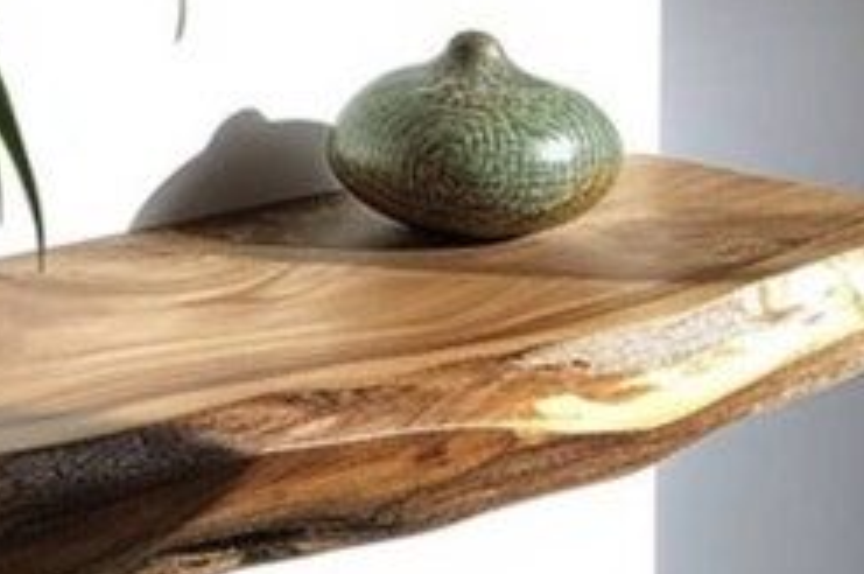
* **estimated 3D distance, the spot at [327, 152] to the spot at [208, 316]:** 1 ft.
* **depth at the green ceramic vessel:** 9 ft.
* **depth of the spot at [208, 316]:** 8 ft.
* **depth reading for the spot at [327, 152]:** 9 ft.
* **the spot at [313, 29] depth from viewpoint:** 9 ft.
